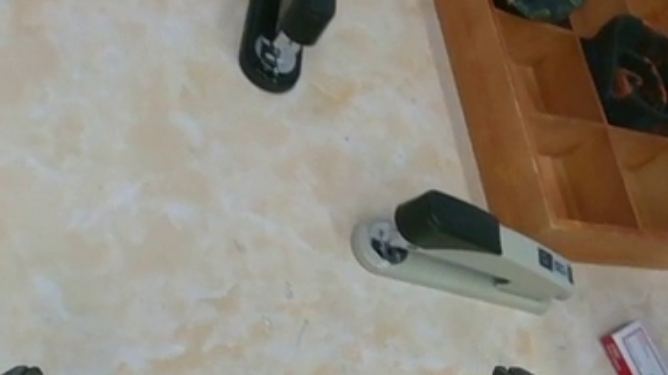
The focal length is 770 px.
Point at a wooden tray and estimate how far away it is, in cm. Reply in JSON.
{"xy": [589, 188], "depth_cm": 56.5}
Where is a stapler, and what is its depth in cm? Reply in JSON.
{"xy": [443, 246], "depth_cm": 44.2}
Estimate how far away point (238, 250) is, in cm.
43.0
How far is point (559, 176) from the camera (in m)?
0.579
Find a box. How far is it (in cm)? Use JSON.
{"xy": [631, 349], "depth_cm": 53.8}
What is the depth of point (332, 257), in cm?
45.9
